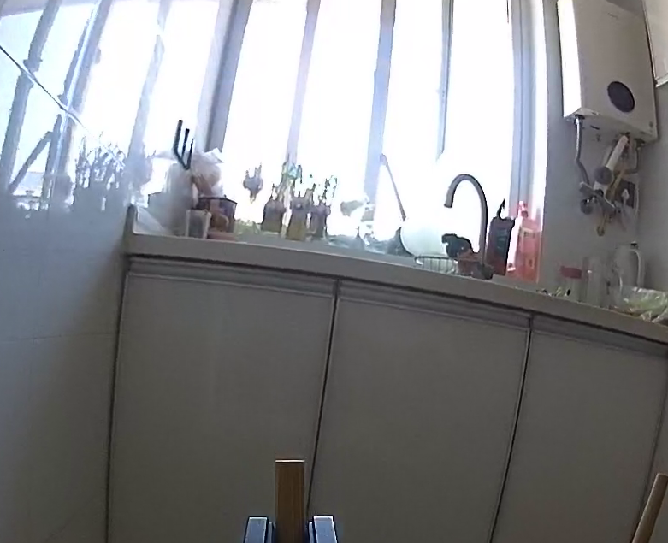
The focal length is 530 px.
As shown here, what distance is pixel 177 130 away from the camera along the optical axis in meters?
1.25

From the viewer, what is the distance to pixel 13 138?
0.49 m

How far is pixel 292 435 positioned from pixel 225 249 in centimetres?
37.2

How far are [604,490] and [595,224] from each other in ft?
3.15

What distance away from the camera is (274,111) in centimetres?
174.2

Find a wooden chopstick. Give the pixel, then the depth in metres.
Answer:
[288, 495], 0.114 metres

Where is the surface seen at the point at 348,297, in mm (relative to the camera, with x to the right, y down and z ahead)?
(27, 48, 993)

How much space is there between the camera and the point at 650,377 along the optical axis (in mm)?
1055

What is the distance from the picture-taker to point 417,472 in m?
0.97

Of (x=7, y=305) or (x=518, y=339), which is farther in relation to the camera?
(x=518, y=339)

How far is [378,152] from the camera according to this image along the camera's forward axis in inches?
68.57

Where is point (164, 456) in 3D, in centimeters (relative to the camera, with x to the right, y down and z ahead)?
(-32.5, 34.6, 92.8)

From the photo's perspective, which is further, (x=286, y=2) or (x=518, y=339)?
(x=286, y=2)

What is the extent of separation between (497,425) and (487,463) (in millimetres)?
80

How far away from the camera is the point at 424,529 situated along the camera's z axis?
0.96m

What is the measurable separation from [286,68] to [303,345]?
117.7cm

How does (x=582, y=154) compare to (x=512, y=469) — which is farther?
(x=582, y=154)

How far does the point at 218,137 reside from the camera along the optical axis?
5.574 feet
